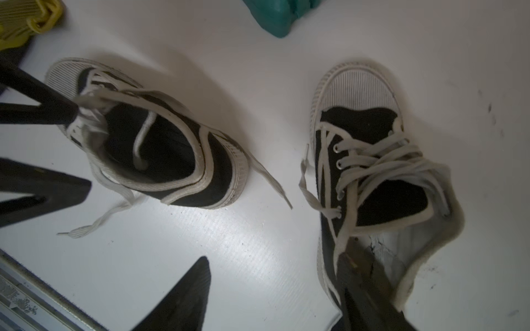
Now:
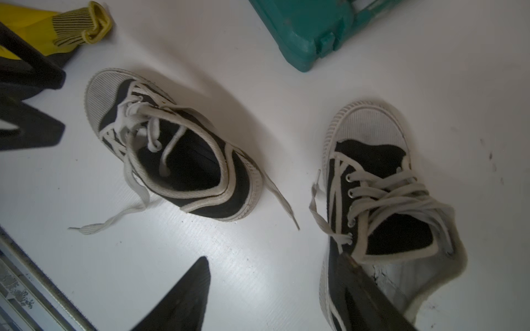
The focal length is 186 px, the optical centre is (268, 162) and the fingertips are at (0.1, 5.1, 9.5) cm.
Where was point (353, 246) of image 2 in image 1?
[342, 219]
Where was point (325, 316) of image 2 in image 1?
[323, 289]
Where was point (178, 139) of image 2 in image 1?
[149, 128]
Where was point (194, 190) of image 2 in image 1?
[171, 180]
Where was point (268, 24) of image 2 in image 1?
out of view
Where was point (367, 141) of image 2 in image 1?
[354, 107]
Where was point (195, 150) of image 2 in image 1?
[168, 137]
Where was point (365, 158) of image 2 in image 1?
[353, 125]
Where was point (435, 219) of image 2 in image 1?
[429, 181]
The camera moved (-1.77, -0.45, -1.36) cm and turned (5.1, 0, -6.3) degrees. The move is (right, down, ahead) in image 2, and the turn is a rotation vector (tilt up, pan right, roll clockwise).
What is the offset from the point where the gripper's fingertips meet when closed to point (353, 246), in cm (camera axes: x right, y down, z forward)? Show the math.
Same point in image 1: (342, 219)
Lens distortion: small
Without the rotation = (342, 219) rotated by (-5.1, 0, 6.3) degrees = (337, 246)
Parallax in x = 337 - 353 = -16 px
Pixels from centre = 337 - 268 = 69 px
Depth = (focal length * move right - pixels from centre * move ahead) / parallax = (186 * (-1.77) - 69 * (-1.36)) / (-16) = (-329.22 - (-93.84)) / (-16) = -235.38 / (-16) = 14.7 cm
Right of the camera ≈ 6.7 cm
Down from the camera ≈ 6.2 cm
Offset = (right, down, depth) - fingertips = (6.7, 6.2, 14.7) - (0.1, 5.1, 9.5) = (6.6, 1.1, 5.2) cm
Between the fingers? no
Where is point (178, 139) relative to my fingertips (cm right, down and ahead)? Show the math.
Same point in image 1: (149, 128)
Lens distortion: small
Without the rotation = (149, 128) rotated by (-5.1, 0, 6.3) degrees = (154, 132)
Parallax in x = 154 - 178 = -24 px
Pixels from centre = 154 - 268 = -114 px
Depth = (focal length * move right - pixels from centre * move ahead) / parallax = (186 * (-1.77) - (-114) * (-1.36)) / (-24) = (-329.22 - 155.04) / (-24) = -484.26 / (-24) = 20.2 cm
Right of the camera ≈ -9.8 cm
Down from the camera ≈ -2.3 cm
Offset = (right, down, depth) - fingertips = (-9.8, -2.3, 20.2) - (0.1, 5.1, 9.5) = (-9.9, -7.4, 10.7) cm
Between the fingers? no
